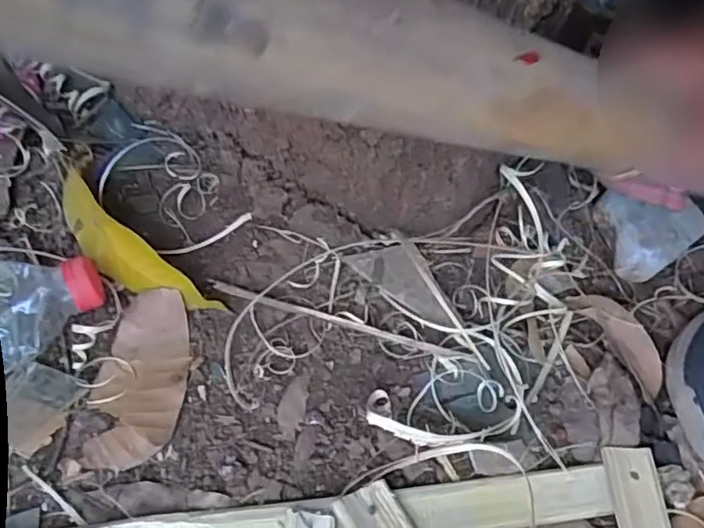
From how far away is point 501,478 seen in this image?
0.341 meters

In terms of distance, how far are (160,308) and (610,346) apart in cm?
28.5

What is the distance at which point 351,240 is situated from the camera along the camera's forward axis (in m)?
0.411

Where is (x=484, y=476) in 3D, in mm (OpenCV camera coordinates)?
(74, 120, 343)

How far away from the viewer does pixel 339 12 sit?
0.484 ft

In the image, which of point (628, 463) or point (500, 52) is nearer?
point (500, 52)

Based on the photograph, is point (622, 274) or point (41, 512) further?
point (622, 274)

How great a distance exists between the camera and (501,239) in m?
0.440

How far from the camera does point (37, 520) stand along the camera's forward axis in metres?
0.298

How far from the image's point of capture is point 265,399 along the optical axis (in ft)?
1.139

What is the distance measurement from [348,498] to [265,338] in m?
0.103

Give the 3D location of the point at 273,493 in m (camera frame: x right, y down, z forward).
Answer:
(-0.041, 0.121, 0.322)

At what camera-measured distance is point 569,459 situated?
1.175 ft

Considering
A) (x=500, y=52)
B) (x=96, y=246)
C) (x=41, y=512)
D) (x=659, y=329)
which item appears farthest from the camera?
(x=659, y=329)

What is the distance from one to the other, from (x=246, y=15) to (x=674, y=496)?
34.3cm

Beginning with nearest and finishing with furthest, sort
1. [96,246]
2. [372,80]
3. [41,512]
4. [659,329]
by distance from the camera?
1. [372,80]
2. [41,512]
3. [96,246]
4. [659,329]

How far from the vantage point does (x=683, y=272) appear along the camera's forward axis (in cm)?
44.8

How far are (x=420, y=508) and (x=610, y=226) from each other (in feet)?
0.809

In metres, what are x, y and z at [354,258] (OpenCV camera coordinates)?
(0.002, -0.003, 0.399)

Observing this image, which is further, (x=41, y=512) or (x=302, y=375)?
(x=302, y=375)

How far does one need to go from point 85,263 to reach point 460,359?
0.759ft

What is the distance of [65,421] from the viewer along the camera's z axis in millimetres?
324

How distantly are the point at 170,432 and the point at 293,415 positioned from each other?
67 millimetres
